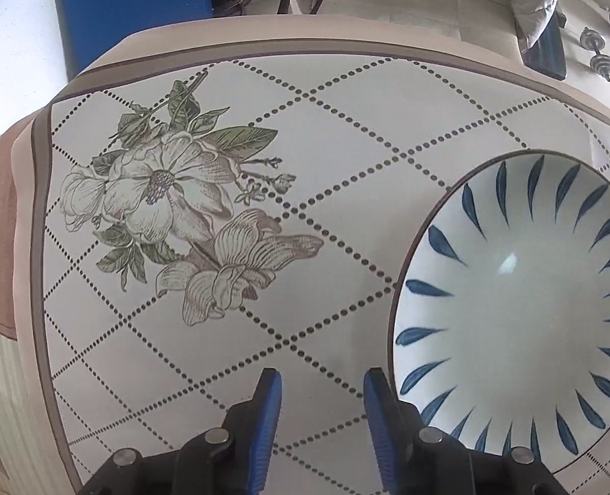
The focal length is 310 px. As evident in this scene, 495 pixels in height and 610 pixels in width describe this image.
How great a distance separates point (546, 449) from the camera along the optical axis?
123mm

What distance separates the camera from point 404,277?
4.95 inches

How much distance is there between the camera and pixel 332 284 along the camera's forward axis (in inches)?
6.30

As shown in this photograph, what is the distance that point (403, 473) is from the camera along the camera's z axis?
5.8 centimetres

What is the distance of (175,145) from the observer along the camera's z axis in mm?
178

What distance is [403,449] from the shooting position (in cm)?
6.3

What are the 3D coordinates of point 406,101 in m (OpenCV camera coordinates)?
(0.056, -0.086, 0.159)

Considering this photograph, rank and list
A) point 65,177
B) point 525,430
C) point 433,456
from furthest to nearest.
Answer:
point 65,177 > point 525,430 > point 433,456

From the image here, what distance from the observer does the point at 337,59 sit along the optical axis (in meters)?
0.166

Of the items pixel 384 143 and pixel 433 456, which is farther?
pixel 384 143

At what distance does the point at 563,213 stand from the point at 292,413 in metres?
0.199

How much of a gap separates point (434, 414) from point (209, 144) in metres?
0.196

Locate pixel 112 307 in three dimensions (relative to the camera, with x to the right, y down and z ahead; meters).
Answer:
(-0.132, 0.035, 0.180)

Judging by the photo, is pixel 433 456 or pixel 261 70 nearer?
pixel 433 456

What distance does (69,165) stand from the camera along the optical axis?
7.64 inches

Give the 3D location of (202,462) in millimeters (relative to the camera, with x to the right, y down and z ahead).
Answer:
(-26, 50, 59)

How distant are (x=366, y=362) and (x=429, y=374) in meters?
0.035

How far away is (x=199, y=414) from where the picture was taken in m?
0.168

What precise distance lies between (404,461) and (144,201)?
193 mm

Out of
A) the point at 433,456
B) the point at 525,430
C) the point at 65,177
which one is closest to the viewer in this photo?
the point at 433,456

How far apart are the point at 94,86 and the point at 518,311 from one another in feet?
1.116

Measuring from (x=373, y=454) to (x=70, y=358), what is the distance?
0.237 meters

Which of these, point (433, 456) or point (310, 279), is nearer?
point (433, 456)
